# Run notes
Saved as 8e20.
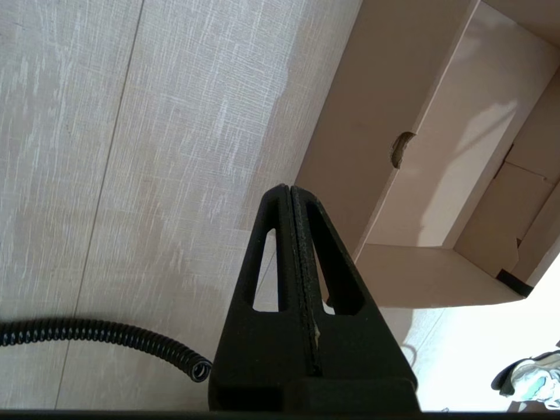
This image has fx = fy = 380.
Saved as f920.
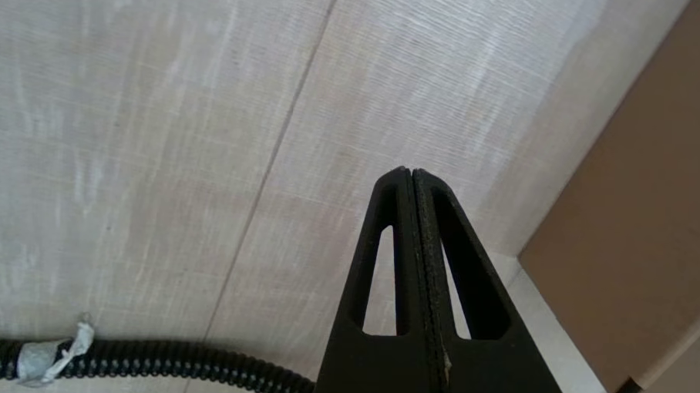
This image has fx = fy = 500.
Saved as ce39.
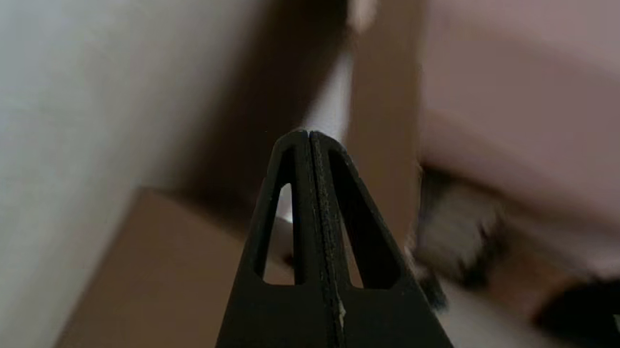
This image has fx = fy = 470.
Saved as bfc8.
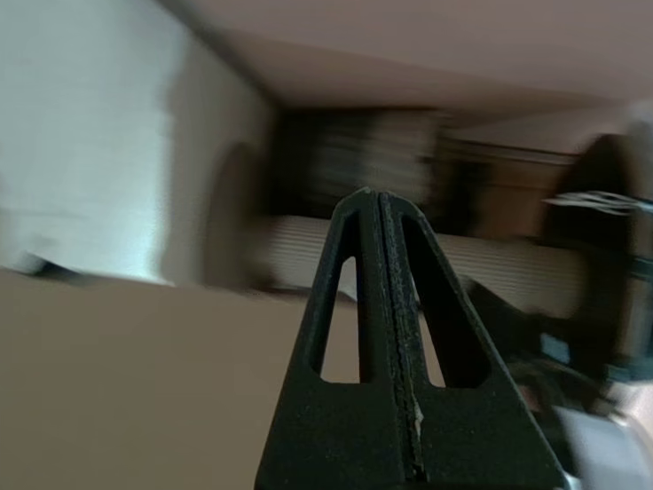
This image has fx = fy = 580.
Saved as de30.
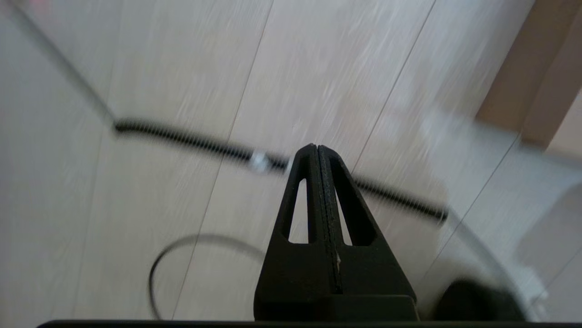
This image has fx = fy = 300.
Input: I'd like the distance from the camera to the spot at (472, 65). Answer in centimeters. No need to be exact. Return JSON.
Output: {"estimate_cm": 38}
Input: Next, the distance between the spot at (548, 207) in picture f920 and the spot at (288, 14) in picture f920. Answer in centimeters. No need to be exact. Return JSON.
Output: {"estimate_cm": 20}
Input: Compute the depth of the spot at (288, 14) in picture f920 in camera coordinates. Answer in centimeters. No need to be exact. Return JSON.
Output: {"estimate_cm": 22}
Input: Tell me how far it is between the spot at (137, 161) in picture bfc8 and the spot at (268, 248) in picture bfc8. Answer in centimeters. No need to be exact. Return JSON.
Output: {"estimate_cm": 41}
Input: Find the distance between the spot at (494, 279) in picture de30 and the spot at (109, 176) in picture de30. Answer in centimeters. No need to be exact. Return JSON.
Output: {"estimate_cm": 69}
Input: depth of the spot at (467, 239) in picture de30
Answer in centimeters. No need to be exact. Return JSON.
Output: {"estimate_cm": 50}
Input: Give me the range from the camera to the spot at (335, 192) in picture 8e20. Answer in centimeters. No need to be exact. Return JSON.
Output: {"estimate_cm": 33}
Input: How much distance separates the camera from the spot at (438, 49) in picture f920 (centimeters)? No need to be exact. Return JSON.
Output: {"estimate_cm": 24}
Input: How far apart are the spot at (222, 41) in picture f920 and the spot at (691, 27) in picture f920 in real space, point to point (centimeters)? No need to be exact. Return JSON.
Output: {"estimate_cm": 23}
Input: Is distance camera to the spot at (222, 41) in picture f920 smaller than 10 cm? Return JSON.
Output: {"estimate": false}
